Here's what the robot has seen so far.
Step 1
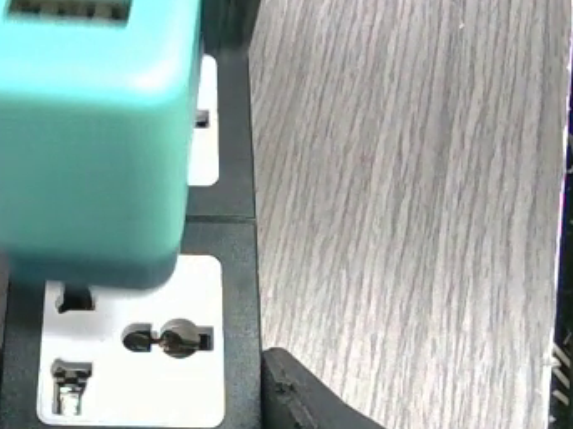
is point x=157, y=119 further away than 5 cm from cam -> Yes.
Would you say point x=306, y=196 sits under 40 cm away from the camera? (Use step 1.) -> Yes.
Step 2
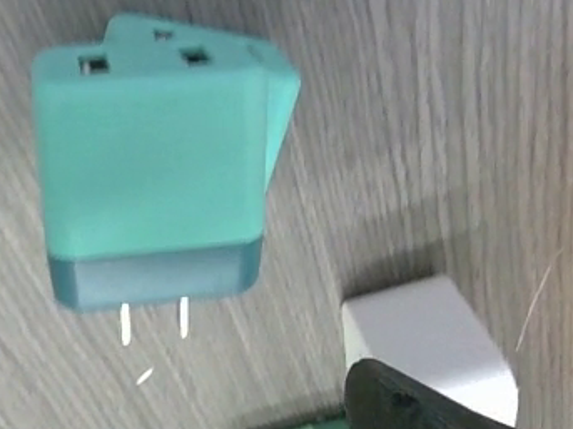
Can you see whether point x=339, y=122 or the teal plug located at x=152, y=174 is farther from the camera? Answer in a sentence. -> Of point x=339, y=122 and the teal plug located at x=152, y=174, the one sitting further away is point x=339, y=122.
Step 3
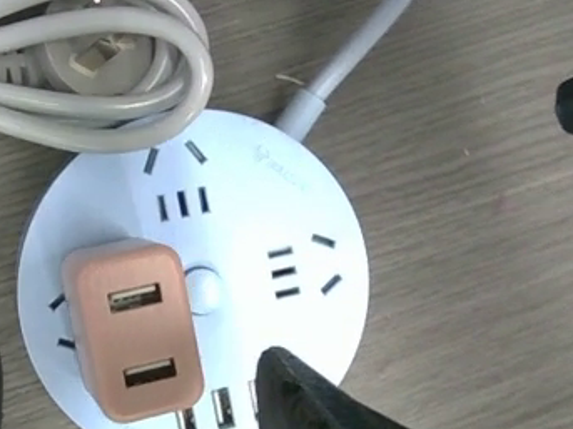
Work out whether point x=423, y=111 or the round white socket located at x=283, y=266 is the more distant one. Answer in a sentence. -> Of point x=423, y=111 and the round white socket located at x=283, y=266, the more distant from the viewpoint is point x=423, y=111.
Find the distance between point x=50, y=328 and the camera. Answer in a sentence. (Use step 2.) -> The camera's distance to point x=50, y=328 comes out to 20.3 cm.
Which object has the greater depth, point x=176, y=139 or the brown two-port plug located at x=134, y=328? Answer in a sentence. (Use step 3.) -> For point x=176, y=139 versus the brown two-port plug located at x=134, y=328, the deeper object is point x=176, y=139.
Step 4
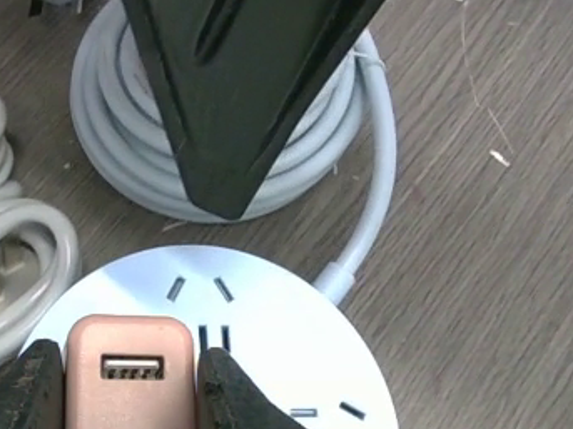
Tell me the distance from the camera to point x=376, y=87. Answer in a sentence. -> Measured from the camera, point x=376, y=87 is 25.9 cm away.
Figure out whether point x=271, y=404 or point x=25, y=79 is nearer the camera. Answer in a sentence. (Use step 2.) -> Weighing point x=25, y=79 against point x=271, y=404 for camera distance, the nearer is point x=25, y=79.
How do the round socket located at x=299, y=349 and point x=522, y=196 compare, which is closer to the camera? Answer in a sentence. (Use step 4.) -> Between the round socket located at x=299, y=349 and point x=522, y=196, the one that comes first in depth is the round socket located at x=299, y=349.
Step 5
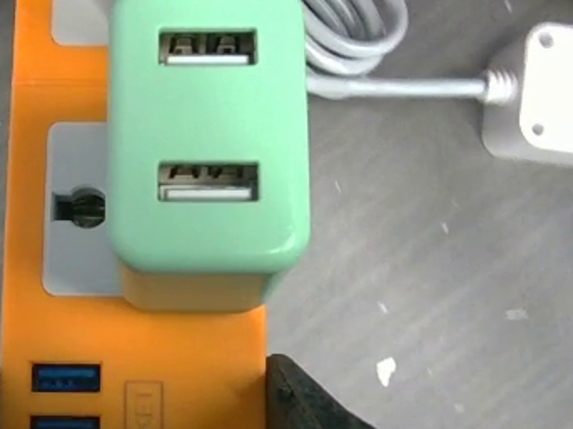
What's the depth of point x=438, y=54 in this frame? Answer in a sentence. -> Point x=438, y=54 is at a depth of 34.0 cm.
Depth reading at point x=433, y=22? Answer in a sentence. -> Point x=433, y=22 appears at a camera distance of 34.1 cm.
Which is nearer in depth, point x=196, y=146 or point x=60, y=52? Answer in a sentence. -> Of the two, point x=196, y=146 and point x=60, y=52, the one nearest the camera is point x=196, y=146.
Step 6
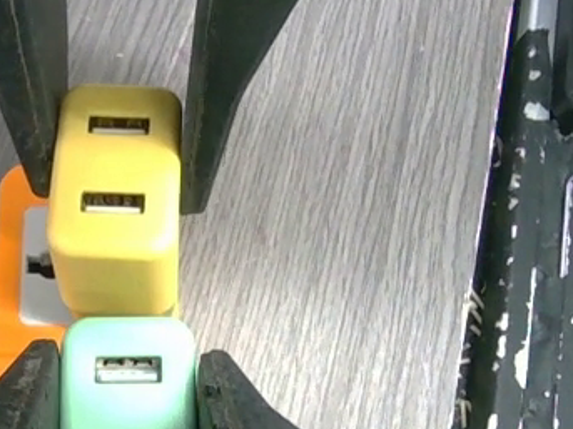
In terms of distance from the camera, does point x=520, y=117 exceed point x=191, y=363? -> Yes.
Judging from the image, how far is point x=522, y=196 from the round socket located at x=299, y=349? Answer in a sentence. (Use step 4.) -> The distance separating point x=522, y=196 and the round socket located at x=299, y=349 is roughly 12.5 cm.
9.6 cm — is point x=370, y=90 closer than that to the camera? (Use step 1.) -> No.
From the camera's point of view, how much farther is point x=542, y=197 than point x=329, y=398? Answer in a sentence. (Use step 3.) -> Behind point x=329, y=398, at a greater camera distance, sits point x=542, y=197, by 17.6 cm.
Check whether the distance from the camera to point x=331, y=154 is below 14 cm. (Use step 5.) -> No.
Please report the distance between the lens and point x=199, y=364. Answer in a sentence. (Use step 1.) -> Point x=199, y=364 sits 12.8 cm from the camera.
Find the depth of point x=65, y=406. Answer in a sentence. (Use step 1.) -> The depth of point x=65, y=406 is 11.9 cm.
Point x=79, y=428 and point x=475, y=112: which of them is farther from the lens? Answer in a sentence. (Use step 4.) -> As for point x=79, y=428 and point x=475, y=112, the farther away is point x=475, y=112.
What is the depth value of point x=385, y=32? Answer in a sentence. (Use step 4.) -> Along the camera's viewing axis, point x=385, y=32 is 31.8 cm out.
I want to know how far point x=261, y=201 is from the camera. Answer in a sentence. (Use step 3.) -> Point x=261, y=201 sits 22.0 cm from the camera.
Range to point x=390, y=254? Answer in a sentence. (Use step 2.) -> The range from the camera to point x=390, y=254 is 22.4 cm.
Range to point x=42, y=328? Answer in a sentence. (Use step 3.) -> From where the picture was taken, point x=42, y=328 is about 19.7 cm away.
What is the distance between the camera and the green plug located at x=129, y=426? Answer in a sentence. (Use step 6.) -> Looking through the camera, the green plug located at x=129, y=426 is about 9.4 cm away.
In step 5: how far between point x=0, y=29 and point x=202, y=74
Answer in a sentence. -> A straight line from point x=0, y=29 to point x=202, y=74 would be 22.1 cm long.
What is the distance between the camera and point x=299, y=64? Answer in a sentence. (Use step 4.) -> The depth at point x=299, y=64 is 14.6 cm.
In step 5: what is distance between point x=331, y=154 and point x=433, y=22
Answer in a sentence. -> A straight line from point x=331, y=154 to point x=433, y=22 would be 7.4 cm long.
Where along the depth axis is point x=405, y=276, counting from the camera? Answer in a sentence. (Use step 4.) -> Point x=405, y=276 sits 26.7 cm from the camera.
